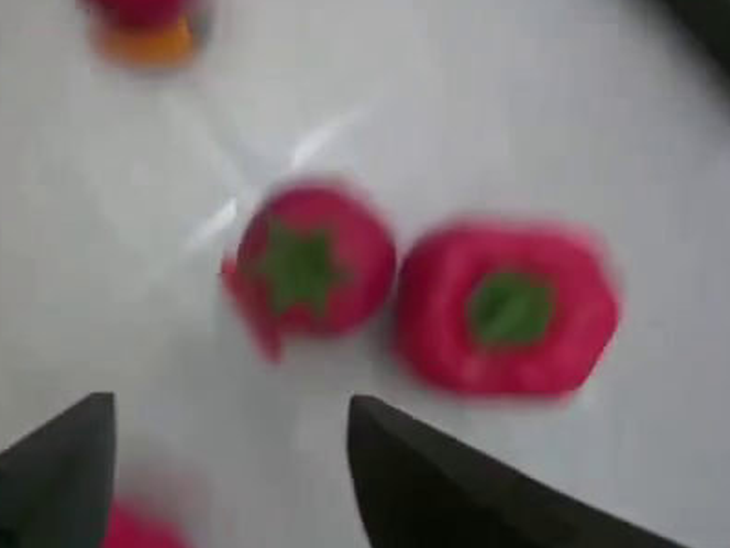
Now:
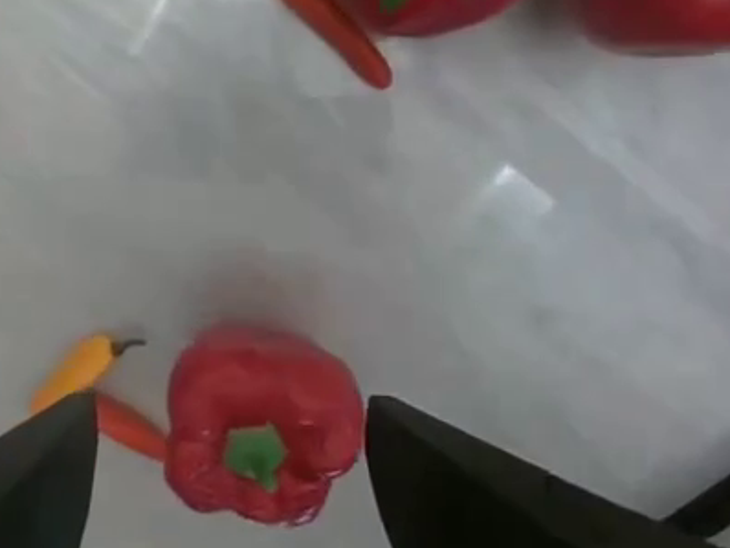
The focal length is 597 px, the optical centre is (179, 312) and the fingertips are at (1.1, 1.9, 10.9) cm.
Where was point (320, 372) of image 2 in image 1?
[169, 547]
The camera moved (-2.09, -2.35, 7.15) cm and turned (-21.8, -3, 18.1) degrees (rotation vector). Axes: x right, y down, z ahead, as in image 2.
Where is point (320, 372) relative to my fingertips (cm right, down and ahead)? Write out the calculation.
Same point in image 1: (169, 547)
Lens distortion: small
Corrected for the turn = (169, 547) rotated by (21.8, 3, -18.1) degrees = (234, 300)
Disparity in x = 234 - 320 = -86 px
Pixels from centre = 234 - 179 = 55 px
Depth = (focal length * move right - pixels from centre * move ahead) / disparity = (597 * (-2.09) - 55 * 7.15) / (-86) = (-1247.73 - 393.25) / (-86) = -1640.98 / (-86) = 19.1 cm
Right of the camera = (x - centre x) * depth / focal length = (320 - 179) * 19.1 / 597 = 4.5 cm
Down from the camera = (y - centre y) * depth / focal length = (372 - 312) * 19.1 / 597 = 1.9 cm
From the fingertips = (right, down, depth) - fingertips = (4.5, 1.9, 19.1) - (1.1, 1.9, 10.9) = (3.4, 0.0, 8.2) cm
Between the fingers? no
